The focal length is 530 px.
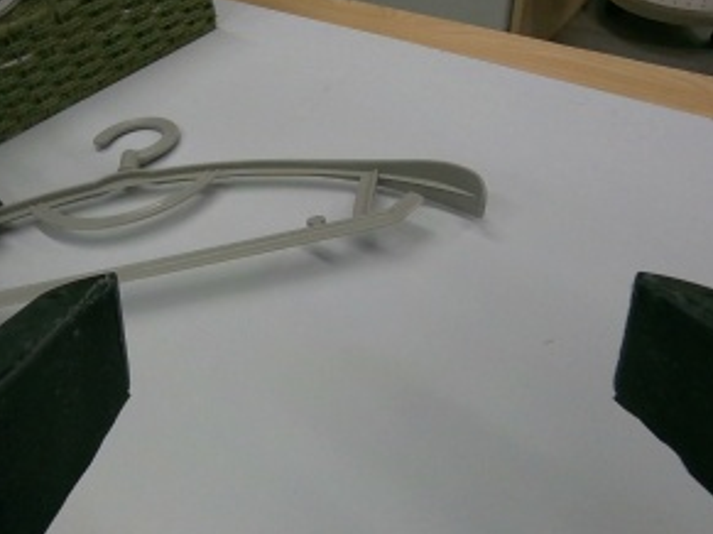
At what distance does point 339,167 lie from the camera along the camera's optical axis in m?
0.325

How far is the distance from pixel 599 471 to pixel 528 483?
0.028 meters

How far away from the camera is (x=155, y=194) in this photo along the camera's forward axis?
33.8 centimetres

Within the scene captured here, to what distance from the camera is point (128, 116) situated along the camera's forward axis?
0.409 m

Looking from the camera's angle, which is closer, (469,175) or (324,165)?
(469,175)

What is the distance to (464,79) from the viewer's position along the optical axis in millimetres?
412

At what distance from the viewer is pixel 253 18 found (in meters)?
0.522

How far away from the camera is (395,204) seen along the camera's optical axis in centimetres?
28.8

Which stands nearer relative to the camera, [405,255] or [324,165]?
[405,255]

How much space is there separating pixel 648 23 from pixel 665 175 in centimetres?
175.3

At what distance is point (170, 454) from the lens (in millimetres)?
220

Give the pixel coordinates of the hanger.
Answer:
(273,172)

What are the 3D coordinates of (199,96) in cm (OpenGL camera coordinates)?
(-12.8, 13.8, -42.3)

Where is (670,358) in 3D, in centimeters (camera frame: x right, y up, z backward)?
(4.8, -1.4, -8.5)

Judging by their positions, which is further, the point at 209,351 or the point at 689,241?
the point at 689,241

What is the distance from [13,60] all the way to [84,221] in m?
0.171

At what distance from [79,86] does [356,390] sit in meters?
0.362

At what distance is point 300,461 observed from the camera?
0.711 feet
